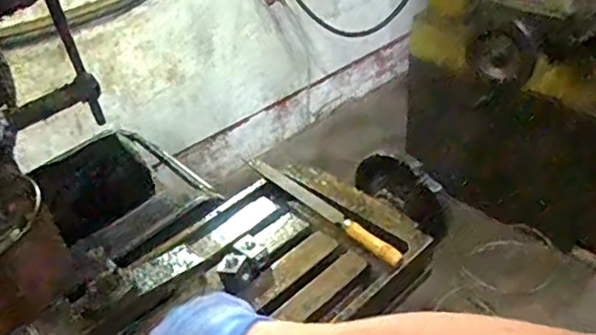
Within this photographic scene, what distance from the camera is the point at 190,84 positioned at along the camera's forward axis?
6.352 feet

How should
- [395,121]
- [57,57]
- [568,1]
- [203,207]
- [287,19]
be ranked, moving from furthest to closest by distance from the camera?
[287,19] → [395,121] → [57,57] → [568,1] → [203,207]

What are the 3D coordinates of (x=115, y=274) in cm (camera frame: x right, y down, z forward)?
(-18.0, 10.5, 57.1)

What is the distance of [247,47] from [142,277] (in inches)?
60.22

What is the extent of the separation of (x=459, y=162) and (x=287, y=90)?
3.180 feet

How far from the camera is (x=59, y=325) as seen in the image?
0.539 meters

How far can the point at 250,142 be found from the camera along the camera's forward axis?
2.307 meters

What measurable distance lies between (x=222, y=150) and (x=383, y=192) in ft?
4.595

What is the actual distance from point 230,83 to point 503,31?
1.069m

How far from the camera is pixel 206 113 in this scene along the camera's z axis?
2.023 m

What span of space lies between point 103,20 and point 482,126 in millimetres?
1081

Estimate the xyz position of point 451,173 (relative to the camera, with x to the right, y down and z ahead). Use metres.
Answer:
(0.393, 0.016, 1.474)

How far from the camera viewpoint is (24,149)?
162.7cm

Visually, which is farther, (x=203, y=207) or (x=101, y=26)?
(x=101, y=26)

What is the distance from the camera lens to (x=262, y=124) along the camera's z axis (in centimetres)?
228.8

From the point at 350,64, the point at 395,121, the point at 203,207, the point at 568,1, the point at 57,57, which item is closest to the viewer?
the point at 203,207

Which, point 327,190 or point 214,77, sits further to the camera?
point 214,77

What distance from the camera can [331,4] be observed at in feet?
7.529

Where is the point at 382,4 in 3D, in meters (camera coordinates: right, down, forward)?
(0.350, -0.675, 2.401)

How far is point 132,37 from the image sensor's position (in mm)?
1727

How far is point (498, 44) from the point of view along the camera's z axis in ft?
4.069

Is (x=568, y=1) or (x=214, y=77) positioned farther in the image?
(x=214, y=77)

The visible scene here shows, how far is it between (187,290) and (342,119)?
4.439ft
